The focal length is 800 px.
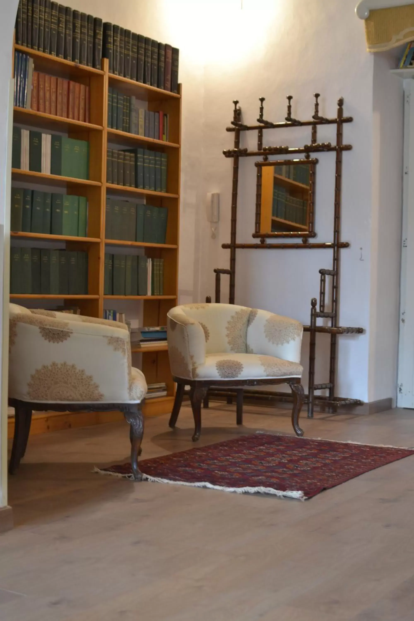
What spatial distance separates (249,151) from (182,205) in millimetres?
681

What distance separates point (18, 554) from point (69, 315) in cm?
180

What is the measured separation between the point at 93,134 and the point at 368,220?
2.07m

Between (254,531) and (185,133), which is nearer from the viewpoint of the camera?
(254,531)

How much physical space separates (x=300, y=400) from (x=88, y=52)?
2515mm

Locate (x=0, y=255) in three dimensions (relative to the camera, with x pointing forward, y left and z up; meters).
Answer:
(2.78, 0.72, 0.19)

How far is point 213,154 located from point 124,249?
4.49 ft

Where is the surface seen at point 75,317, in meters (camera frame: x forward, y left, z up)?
(4.20, 0.69, -0.03)

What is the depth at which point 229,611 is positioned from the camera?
2.12m

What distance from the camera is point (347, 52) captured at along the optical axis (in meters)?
5.91

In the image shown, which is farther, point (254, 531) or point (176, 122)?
point (176, 122)

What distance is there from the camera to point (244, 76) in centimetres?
640

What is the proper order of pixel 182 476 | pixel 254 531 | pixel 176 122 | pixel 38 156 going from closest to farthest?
pixel 254 531, pixel 182 476, pixel 38 156, pixel 176 122

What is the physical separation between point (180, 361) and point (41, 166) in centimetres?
142

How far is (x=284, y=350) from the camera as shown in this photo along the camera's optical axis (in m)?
4.99

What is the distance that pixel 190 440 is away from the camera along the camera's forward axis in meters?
4.66

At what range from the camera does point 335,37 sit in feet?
19.6

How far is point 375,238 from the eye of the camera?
5.84m

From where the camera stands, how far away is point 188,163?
21.0ft

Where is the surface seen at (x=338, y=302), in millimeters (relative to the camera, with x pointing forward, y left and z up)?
(5906, -971, 60)

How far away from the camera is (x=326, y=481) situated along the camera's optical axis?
362 cm

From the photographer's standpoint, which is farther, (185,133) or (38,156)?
(185,133)

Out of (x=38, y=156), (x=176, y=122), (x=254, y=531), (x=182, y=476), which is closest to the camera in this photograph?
(x=254, y=531)
